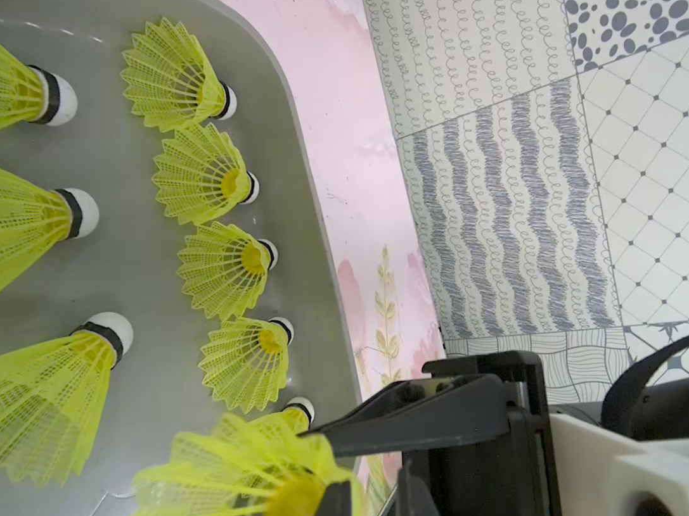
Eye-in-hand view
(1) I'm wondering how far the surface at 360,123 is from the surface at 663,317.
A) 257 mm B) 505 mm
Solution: B
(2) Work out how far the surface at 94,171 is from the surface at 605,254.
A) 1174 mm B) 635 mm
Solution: B
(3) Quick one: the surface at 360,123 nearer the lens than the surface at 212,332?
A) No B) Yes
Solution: A
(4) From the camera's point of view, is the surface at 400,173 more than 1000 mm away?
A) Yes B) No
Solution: B
